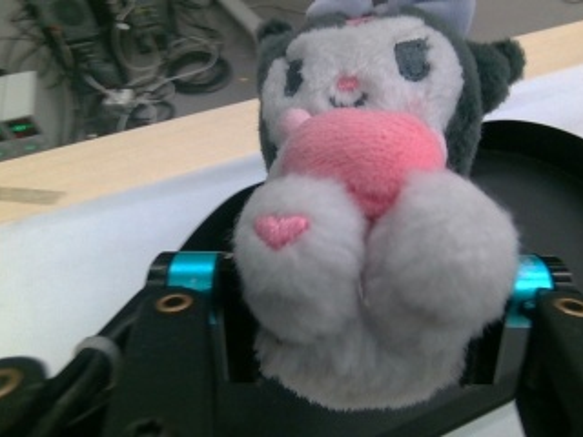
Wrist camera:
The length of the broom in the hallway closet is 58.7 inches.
[request] Looking at this photo, what's the depth of pixel [547, 317]? Round it.
[reply] I'd say 6 cm.
[request] Pixel [286, 366] or pixel [50, 88], which one's closer?
[reply] Looks like pixel [286, 366].
[request] How far away does the plush toy seen at [370, 199] sit from the point where this was shot? Round it.
[reply] 7 cm from the camera.
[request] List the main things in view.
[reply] Plush toy, black gripper, round black dish, table, cables
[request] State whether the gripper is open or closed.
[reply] The gripper is open, with its jaws apart on either side of the plush toy.
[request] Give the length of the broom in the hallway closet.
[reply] 58.7 inches
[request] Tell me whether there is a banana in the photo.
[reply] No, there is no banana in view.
[request] From this vantage point, how far off is pixel [119, 30]? Round it.
[reply] I'd estimate 125 cm.
